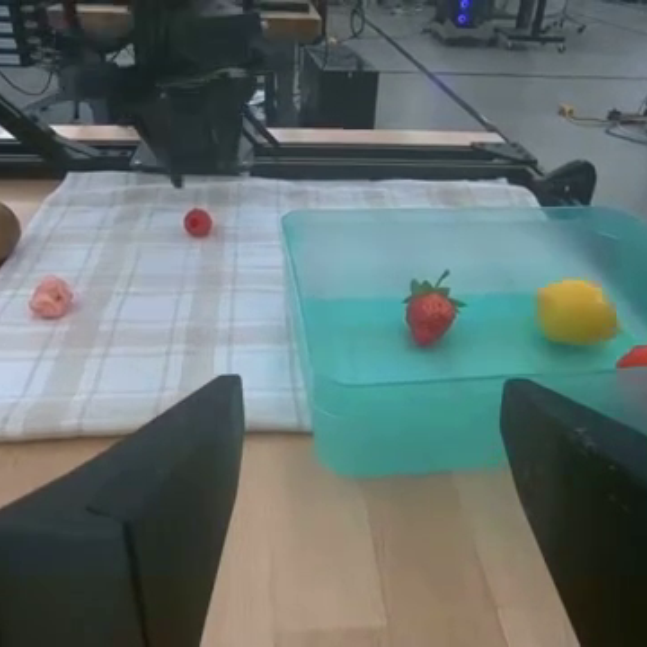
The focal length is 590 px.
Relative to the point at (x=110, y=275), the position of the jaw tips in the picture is lower.
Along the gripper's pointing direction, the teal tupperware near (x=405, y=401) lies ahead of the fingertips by 13.7 cm.
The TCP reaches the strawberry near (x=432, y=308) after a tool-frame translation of 6.7 cm to the right, 7.1 cm down and 26.3 cm forward.
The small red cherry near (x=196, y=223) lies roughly 42.4 cm from the fingertips.
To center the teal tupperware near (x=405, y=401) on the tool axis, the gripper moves 3.1 cm to the right and 7.1 cm down.
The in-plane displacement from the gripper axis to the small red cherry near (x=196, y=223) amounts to 11.1 cm to the left and 4.4 cm down.
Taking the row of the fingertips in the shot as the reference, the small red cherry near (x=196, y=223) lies above it.
